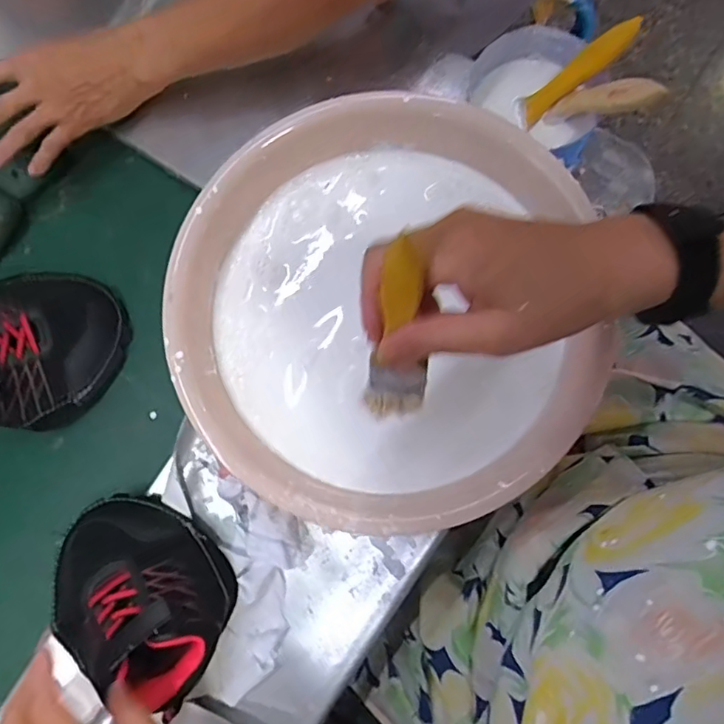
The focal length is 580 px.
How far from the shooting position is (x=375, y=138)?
456 mm

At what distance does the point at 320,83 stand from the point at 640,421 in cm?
43.3

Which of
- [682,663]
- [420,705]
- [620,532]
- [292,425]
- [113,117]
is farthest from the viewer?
[113,117]

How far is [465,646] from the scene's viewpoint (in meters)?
0.459

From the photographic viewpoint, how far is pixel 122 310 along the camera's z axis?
57.5 cm

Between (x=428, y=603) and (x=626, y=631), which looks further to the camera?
(x=428, y=603)

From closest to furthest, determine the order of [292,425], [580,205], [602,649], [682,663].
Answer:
[682,663], [602,649], [580,205], [292,425]

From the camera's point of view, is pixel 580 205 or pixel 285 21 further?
pixel 285 21

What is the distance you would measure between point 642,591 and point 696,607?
2.4cm

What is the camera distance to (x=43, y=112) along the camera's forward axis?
52.6cm

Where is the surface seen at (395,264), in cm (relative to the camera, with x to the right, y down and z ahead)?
(1.5, -4.5, 26.5)

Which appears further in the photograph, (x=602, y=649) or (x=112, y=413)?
(x=112, y=413)

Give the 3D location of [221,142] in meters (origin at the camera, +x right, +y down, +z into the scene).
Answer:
(-0.142, -0.222, 0.581)

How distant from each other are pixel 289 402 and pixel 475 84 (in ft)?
0.964

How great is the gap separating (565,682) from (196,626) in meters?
0.295

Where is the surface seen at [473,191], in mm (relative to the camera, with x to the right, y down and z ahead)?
(88, -134, 453)

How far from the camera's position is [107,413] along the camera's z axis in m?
0.575

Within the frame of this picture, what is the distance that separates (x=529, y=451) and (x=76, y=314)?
43.0 centimetres

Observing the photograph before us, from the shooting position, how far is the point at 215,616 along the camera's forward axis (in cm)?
45.3

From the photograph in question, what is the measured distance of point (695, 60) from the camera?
1.188m

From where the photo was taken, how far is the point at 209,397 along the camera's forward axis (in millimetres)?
419

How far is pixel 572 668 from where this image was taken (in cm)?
24.6

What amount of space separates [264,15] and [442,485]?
1.349 ft
